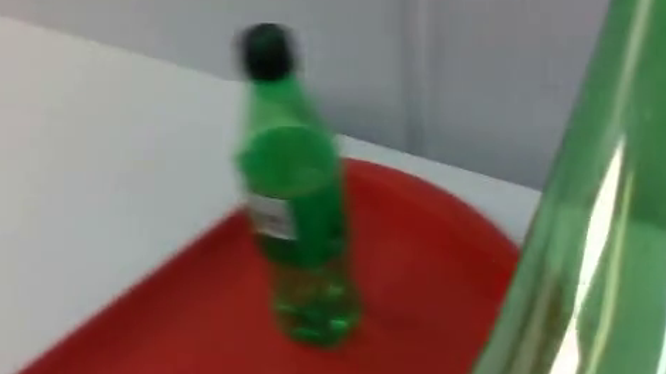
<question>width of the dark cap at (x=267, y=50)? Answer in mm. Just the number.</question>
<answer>27</answer>
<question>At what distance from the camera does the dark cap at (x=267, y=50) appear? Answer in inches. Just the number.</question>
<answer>17</answer>
